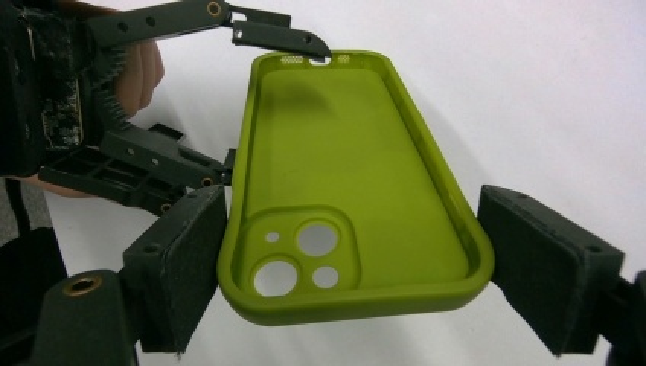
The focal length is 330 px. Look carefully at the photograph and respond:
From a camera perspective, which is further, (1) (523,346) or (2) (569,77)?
(2) (569,77)

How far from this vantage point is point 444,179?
0.338 feet

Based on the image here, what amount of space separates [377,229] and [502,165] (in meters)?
0.175

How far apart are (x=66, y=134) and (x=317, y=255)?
0.390ft

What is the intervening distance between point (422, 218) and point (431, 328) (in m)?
0.123

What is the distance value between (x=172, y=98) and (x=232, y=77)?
50 mm

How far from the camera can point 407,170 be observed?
0.120 meters

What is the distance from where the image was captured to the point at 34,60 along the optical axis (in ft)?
0.389

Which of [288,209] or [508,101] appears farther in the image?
[508,101]

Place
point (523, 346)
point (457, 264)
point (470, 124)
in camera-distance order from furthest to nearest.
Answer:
1. point (470, 124)
2. point (523, 346)
3. point (457, 264)

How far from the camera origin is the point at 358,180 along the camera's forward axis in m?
0.113

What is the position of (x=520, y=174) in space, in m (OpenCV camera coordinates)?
(0.136, -0.005, 0.226)

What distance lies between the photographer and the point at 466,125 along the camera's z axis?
0.243 meters

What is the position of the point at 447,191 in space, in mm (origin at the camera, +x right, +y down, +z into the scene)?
(38, 3, 100)

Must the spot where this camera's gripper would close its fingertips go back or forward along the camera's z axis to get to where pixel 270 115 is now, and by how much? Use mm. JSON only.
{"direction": "forward", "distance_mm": 45}

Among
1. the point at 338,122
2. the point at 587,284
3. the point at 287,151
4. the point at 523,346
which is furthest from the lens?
the point at 523,346

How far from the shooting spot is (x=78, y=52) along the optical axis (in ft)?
0.405

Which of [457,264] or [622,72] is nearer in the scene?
[457,264]

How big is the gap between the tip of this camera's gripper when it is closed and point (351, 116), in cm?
6.0

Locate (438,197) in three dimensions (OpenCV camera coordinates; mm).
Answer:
(37, 5, 106)

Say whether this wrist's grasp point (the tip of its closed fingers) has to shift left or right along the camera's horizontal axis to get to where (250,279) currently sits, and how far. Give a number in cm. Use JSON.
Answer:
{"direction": "left", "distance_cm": 2.7}

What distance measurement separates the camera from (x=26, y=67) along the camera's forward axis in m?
0.117

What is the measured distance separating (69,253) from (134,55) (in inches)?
5.55

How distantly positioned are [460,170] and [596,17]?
19.4 centimetres

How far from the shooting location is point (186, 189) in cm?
15.9

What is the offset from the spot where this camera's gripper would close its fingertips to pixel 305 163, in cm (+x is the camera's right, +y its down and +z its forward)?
(-1.5, -1.3, 0.8)

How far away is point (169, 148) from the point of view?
150 mm
